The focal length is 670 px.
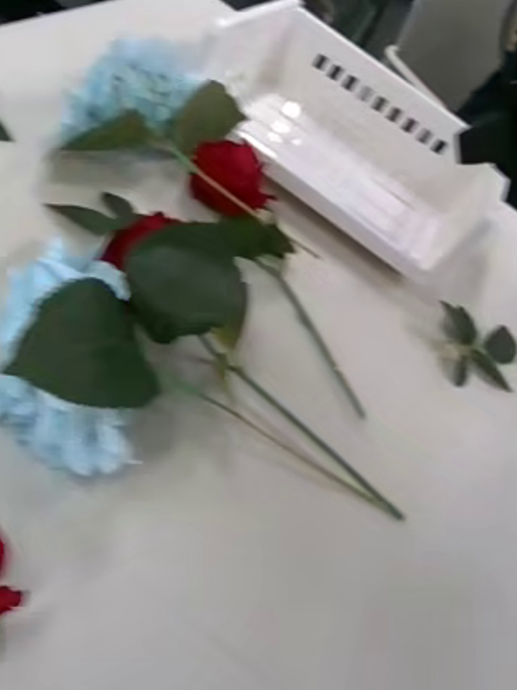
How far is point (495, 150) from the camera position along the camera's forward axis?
1.445 feet

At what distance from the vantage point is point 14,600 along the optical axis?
31.8 centimetres

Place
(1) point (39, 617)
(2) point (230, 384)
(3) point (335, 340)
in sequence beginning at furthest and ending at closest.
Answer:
(3) point (335, 340)
(2) point (230, 384)
(1) point (39, 617)

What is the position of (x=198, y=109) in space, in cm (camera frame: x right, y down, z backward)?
(-5.9, -23.1, -63.5)

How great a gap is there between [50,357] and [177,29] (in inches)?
27.67

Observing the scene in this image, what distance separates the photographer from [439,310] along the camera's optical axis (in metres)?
0.759

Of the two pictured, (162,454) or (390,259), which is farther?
(390,259)

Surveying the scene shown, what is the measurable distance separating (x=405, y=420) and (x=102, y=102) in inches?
15.81

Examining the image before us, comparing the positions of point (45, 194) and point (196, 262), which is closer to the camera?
point (196, 262)

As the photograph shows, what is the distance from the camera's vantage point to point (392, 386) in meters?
0.629

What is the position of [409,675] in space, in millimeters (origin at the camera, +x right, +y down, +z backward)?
(96, 212, -448)

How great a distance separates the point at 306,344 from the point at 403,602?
0.227m

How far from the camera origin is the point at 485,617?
50.9cm

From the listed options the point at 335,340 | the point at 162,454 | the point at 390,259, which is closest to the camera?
the point at 162,454

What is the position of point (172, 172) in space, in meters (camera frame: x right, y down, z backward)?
(-0.089, -0.180, -0.678)

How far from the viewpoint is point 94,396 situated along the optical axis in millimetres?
379

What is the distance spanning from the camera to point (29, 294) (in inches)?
15.42

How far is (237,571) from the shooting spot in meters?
0.435

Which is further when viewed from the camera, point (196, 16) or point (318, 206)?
point (196, 16)

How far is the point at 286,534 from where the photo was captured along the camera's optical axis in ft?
1.541

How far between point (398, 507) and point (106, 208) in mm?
356

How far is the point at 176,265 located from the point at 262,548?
198 millimetres

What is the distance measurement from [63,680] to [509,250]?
2.727 ft
